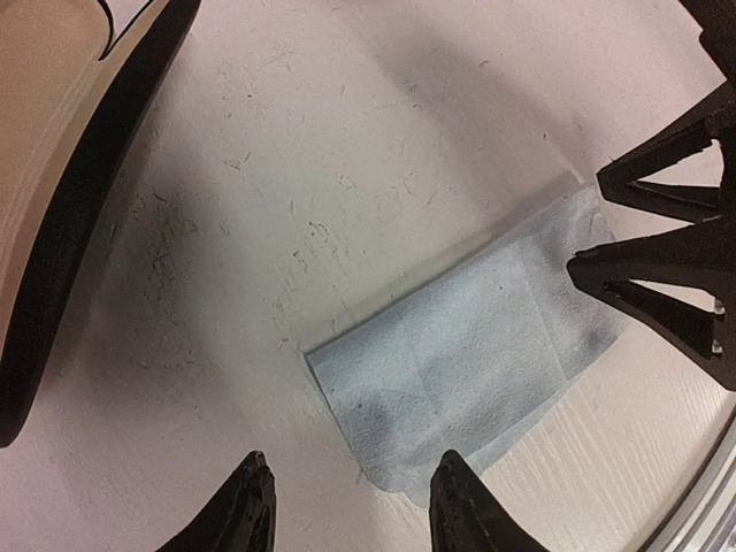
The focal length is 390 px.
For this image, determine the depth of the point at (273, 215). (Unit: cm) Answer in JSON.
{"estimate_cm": 13.0}
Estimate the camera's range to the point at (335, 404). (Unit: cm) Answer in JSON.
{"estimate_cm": 12.2}
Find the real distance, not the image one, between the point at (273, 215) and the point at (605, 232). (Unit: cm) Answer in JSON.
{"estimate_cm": 14.3}
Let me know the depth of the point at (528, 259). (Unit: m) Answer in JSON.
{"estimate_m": 0.144}
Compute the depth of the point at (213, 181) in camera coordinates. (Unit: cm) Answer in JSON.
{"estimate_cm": 12.8}
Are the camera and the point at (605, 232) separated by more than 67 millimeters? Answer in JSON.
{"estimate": true}
